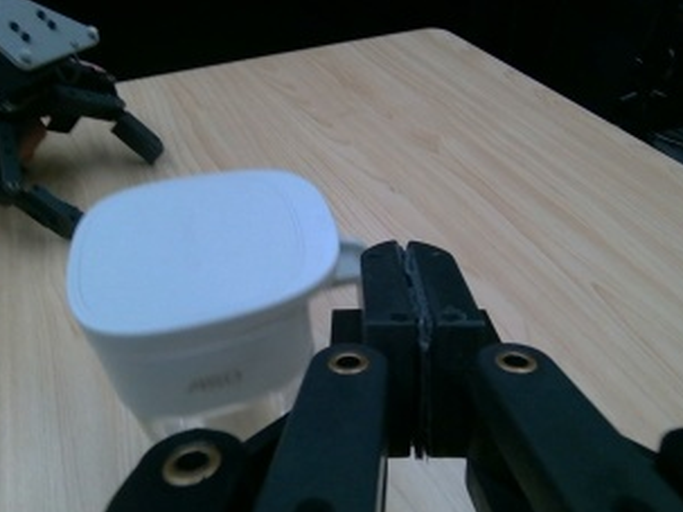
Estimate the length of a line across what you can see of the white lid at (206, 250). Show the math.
Real span ≈ 8.6 cm
Endpoints: (69, 274), (337, 228)
Span in the image = √((337 − 69)² + (274 − 228)²) = 272 px
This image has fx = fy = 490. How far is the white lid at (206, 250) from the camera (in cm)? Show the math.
Depth = focal length × real span / span in the image = 490 × 8.6 / 272 = 15.5 cm
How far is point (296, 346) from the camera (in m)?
0.168
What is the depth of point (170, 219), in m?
0.171
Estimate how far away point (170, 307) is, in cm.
14.3
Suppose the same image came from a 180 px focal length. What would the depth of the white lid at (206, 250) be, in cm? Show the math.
Depth = focal length × real span / span in the image = 180 × 8.6 / 272 = 5.7 cm
